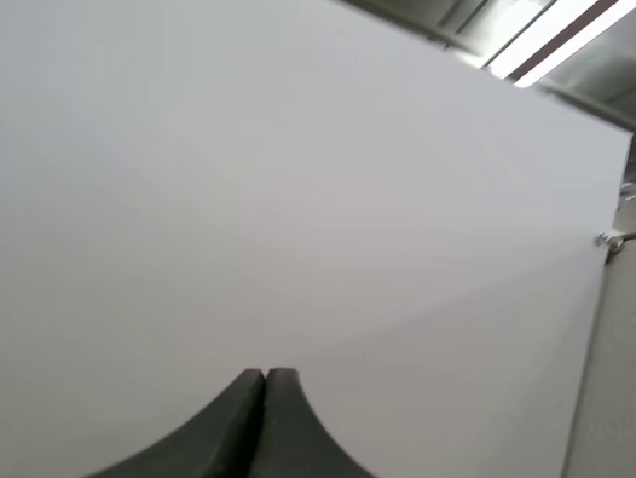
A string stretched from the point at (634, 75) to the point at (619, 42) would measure 7.4 inches.
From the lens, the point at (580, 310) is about 23.0 inches away.
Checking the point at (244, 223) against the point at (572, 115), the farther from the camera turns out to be the point at (572, 115).
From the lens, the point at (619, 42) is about 70.3 inches away.
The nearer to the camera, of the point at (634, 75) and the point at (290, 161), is the point at (290, 161).
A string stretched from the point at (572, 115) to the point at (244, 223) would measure 17.6 inches.
